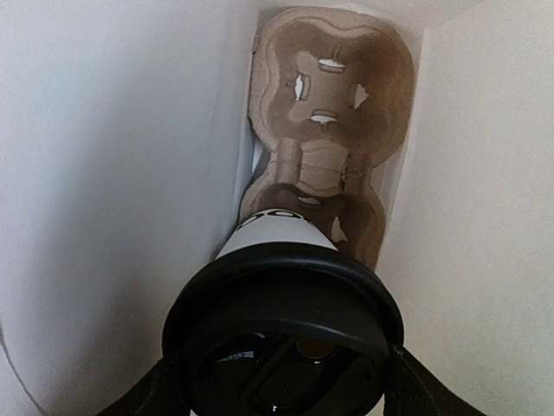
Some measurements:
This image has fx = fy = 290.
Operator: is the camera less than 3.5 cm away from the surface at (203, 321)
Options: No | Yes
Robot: No
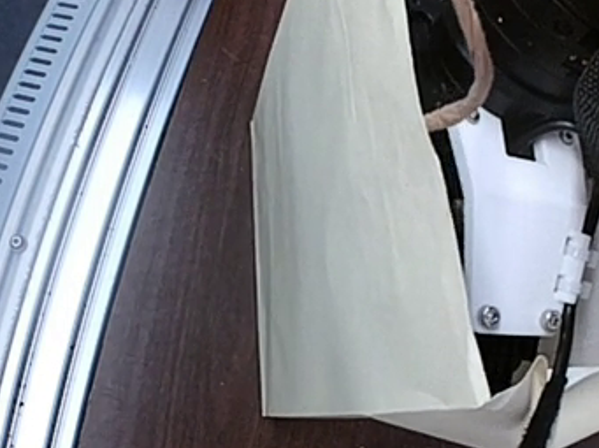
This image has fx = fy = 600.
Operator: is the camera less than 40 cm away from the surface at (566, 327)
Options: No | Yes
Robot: Yes
